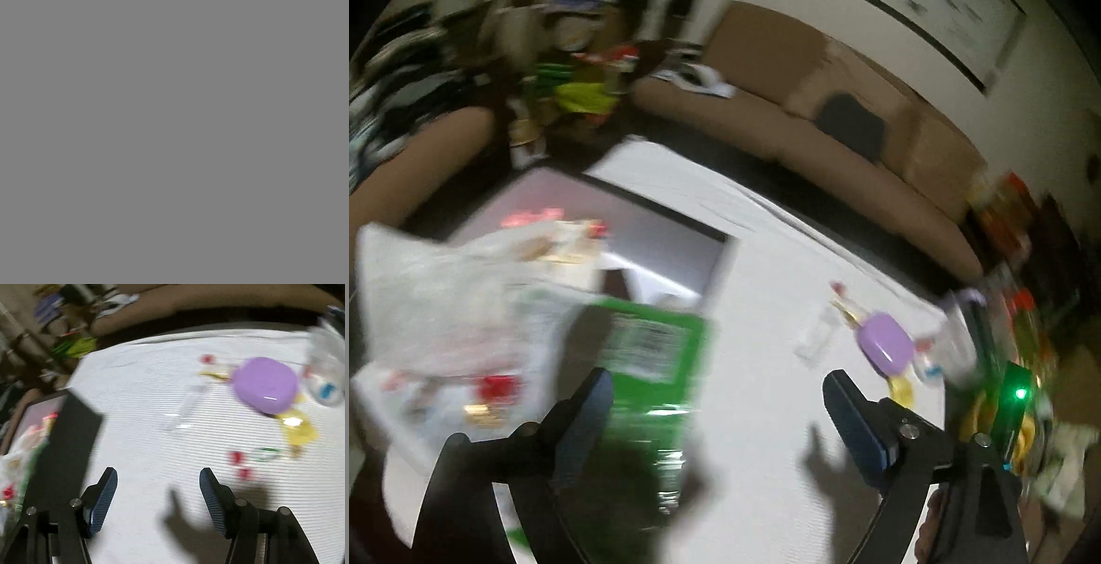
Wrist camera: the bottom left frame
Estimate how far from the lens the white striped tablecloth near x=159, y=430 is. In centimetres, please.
28.7 cm

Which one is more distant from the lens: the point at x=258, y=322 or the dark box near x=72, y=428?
the point at x=258, y=322

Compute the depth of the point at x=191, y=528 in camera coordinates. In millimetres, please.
190 mm

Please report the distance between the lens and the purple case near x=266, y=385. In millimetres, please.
230 mm

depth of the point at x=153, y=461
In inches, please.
10.3 in

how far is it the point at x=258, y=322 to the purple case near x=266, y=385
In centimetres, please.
30.8 cm

